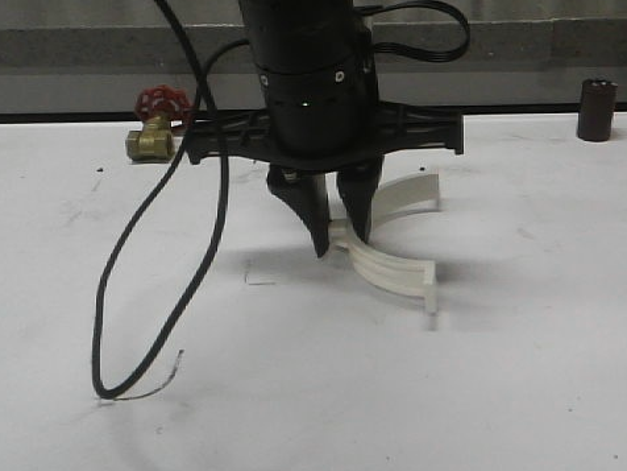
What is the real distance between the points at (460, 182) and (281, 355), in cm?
23.4
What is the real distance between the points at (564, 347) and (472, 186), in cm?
19.3
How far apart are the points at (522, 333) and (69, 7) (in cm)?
122.7
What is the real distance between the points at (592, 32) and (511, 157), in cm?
15.7
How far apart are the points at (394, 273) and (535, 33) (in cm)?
33.6
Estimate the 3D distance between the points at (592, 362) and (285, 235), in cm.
22.1
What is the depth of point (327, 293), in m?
0.39
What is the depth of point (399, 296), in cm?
38.5
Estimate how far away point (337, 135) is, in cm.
34.7
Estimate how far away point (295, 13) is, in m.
0.30
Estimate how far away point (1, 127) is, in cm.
64.3
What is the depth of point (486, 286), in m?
0.40
